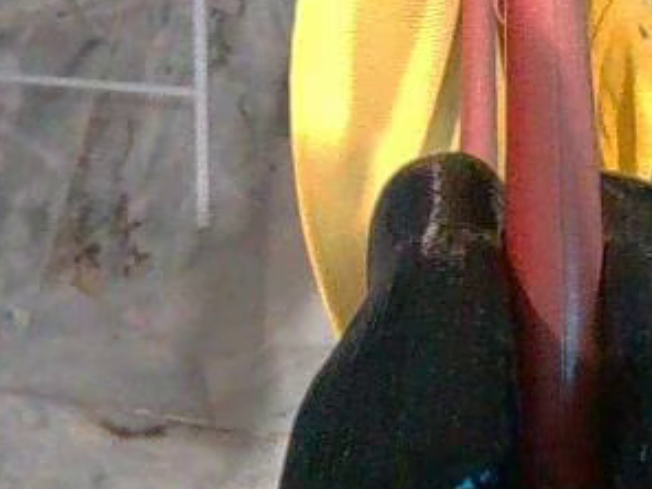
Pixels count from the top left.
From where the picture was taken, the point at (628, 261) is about 7 cm away.
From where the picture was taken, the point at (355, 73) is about 16 cm away.
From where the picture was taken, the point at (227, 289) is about 117 cm away.
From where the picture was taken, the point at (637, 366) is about 6 cm away.
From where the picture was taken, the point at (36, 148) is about 144 cm away.
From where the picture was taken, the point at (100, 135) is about 143 cm away.
